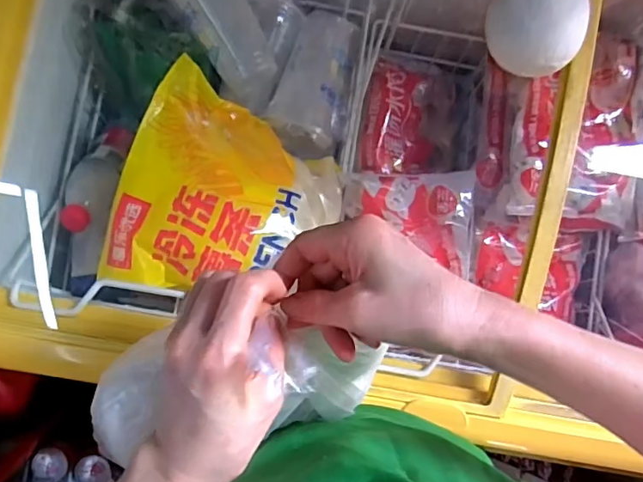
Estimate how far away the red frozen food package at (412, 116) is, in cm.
75.5
